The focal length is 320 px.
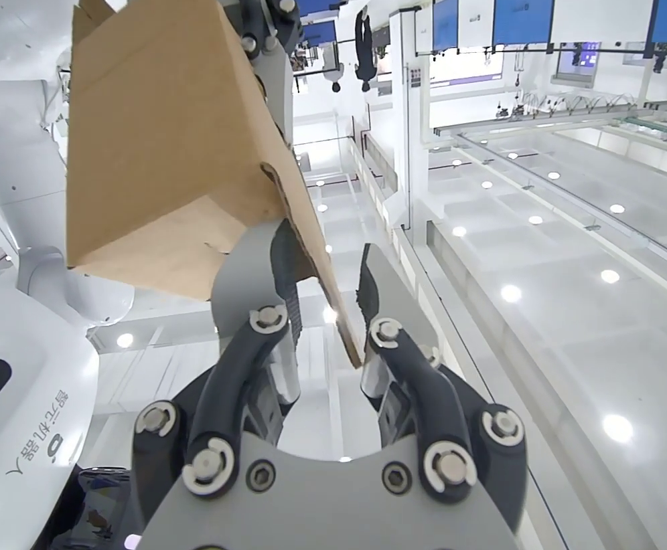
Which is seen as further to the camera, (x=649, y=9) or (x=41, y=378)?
(x=649, y=9)

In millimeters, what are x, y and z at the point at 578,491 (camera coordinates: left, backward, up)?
(-2529, -3256, -2237)

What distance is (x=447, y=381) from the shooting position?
0.256ft

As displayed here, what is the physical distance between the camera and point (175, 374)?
5158 millimetres

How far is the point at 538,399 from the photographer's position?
3.857 metres

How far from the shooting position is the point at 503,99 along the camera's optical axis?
6.572m

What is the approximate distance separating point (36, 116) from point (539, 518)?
4.534 metres

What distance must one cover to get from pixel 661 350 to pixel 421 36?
236.06 inches

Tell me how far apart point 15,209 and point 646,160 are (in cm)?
780.8

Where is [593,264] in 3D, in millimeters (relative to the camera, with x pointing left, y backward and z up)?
(-3759, -4558, 146)

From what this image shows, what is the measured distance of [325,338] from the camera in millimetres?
5666

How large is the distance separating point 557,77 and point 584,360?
569.6cm

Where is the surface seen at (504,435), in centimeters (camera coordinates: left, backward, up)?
(-3.8, -7.2, -3.5)

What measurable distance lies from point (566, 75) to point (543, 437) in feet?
21.686

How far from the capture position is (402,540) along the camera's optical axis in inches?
2.13

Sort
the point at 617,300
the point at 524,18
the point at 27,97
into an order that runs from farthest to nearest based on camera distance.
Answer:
the point at 617,300 > the point at 524,18 > the point at 27,97

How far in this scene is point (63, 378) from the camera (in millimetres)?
289

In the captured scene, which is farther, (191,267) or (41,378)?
(41,378)

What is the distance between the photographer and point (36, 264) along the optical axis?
1.340 feet

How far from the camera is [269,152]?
0.101 meters

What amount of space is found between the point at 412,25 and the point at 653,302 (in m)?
5.815

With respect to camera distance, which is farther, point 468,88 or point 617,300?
point 468,88

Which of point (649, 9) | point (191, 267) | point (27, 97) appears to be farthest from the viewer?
point (649, 9)
